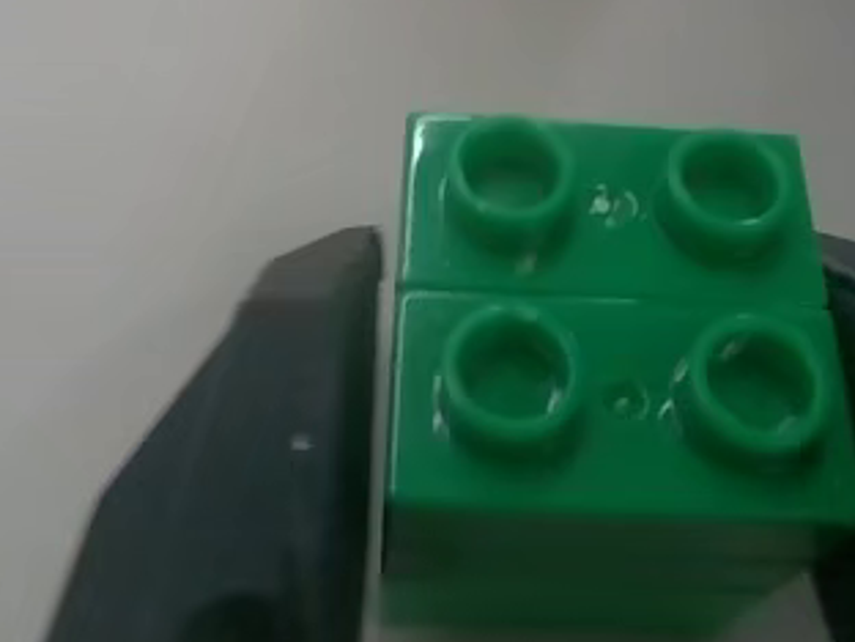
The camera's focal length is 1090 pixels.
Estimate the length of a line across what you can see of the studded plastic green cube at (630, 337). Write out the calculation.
True span ~ 4.1 cm
Endpoints: (621, 625), (638, 126)
Span in the image = sqrt((638 - 621)**2 + (625 - 126)**2) = 499 px
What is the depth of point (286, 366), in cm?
7.5
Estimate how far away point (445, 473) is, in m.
0.072
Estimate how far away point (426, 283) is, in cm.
8.0
